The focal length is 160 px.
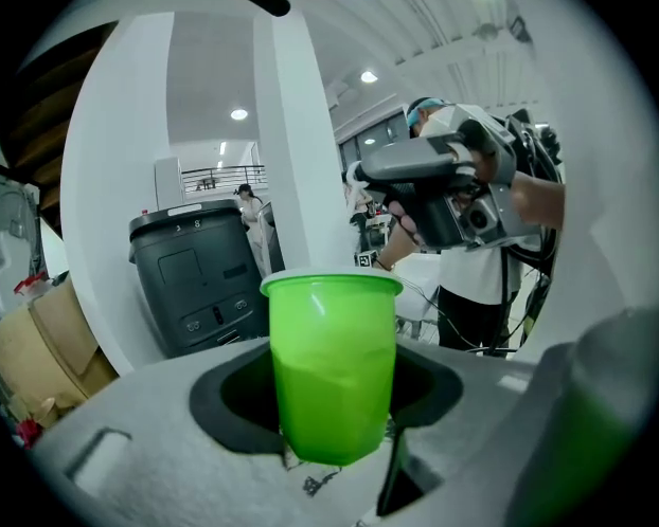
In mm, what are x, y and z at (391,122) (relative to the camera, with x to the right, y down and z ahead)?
(1818, -4168, 3607)

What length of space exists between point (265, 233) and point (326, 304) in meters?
1.094

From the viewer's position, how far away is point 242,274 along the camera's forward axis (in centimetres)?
70.4

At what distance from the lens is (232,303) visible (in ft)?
2.160

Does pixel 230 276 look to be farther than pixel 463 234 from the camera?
Yes

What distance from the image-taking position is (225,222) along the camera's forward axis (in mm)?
633

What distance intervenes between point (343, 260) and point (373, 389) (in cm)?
54.6

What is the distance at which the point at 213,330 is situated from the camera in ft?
1.929

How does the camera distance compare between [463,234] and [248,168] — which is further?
[248,168]

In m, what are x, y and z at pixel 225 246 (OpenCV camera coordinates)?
(-0.464, -0.077, 0.638)

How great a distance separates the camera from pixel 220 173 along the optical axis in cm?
396.7

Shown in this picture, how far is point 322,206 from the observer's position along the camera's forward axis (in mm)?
517

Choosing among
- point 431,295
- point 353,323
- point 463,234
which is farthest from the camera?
point 431,295

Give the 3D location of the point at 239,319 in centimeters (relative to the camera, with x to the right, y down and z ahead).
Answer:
(-42.5, 26.5, 68.1)

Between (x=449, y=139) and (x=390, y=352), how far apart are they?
172mm

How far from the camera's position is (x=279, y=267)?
1099mm

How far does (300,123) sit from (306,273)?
60.2cm

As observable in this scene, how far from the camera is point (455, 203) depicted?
0.141 m

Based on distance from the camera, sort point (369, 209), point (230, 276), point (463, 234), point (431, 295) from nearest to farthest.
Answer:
point (463, 234), point (431, 295), point (230, 276), point (369, 209)

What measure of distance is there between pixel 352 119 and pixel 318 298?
5732 mm

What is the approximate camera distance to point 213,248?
23.43 inches

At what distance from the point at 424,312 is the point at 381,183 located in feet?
1.797

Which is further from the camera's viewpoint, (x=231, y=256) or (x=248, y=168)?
(x=248, y=168)
